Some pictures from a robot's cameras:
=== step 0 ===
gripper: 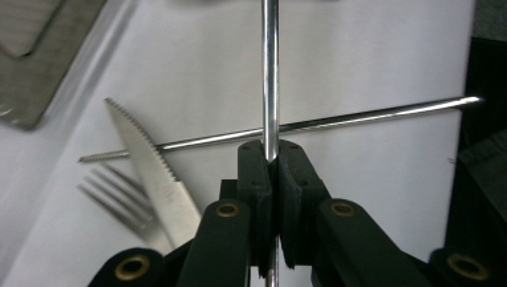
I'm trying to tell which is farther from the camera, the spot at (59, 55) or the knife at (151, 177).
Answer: the spot at (59, 55)
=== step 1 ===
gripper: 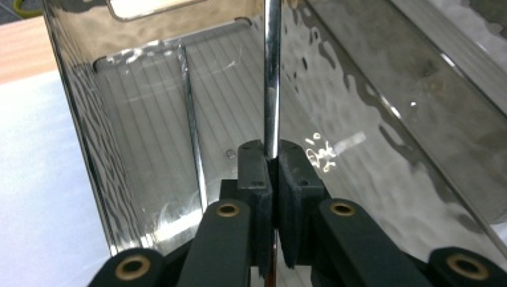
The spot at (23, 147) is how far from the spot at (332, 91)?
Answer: around 22.5 centimetres
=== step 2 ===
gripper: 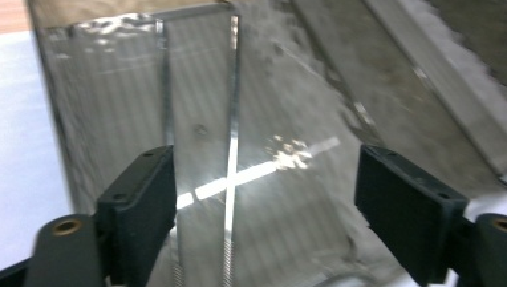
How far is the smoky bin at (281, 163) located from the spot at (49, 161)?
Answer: around 16.4 centimetres
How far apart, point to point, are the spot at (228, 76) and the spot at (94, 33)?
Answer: around 11.8 centimetres
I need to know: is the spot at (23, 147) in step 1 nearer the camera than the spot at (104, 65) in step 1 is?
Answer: yes
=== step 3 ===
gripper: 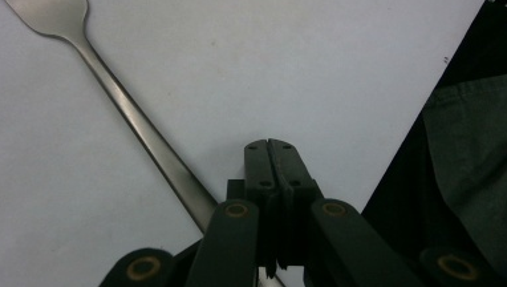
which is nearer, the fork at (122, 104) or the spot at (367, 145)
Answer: the fork at (122, 104)
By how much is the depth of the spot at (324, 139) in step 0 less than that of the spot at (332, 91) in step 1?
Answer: 2.8 centimetres
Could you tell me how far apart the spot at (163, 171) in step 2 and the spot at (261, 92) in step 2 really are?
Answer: around 17.1 centimetres
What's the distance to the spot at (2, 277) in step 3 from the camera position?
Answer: around 8.9 centimetres
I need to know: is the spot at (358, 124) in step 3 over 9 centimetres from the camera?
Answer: yes
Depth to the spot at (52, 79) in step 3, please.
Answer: around 9.7 centimetres
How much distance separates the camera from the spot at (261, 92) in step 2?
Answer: around 24.6 centimetres
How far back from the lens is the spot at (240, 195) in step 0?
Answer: around 7.9 centimetres
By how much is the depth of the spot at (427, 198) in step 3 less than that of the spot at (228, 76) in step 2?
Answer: 5.2 centimetres
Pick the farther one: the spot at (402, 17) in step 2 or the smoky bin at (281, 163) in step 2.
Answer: the spot at (402, 17) in step 2
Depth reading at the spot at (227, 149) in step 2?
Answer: around 21.8 centimetres
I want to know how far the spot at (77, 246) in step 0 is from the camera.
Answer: around 15.9 centimetres
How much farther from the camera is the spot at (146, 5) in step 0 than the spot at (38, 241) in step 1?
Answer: 3.5 centimetres
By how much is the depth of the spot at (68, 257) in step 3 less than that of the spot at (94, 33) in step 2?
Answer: 14.2 centimetres
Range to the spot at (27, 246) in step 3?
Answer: around 9.1 centimetres
